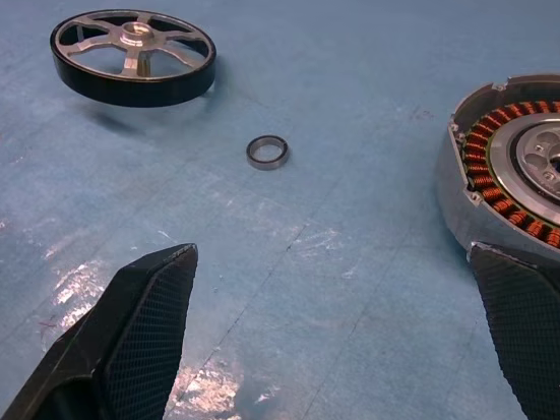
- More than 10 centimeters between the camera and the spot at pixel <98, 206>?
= Yep.
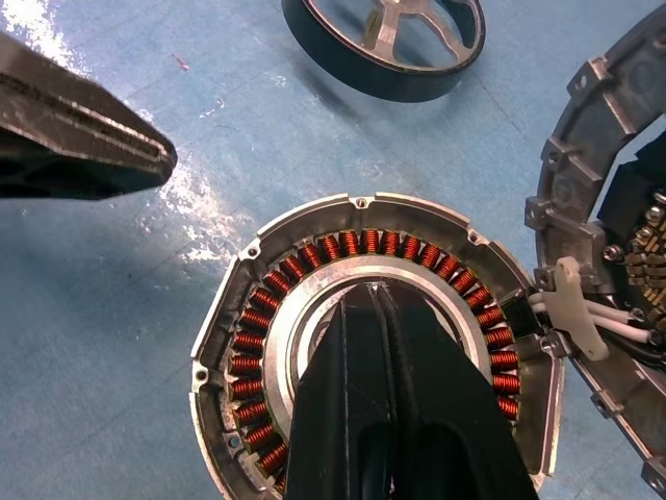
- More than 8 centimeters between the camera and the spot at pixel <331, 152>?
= Yep.
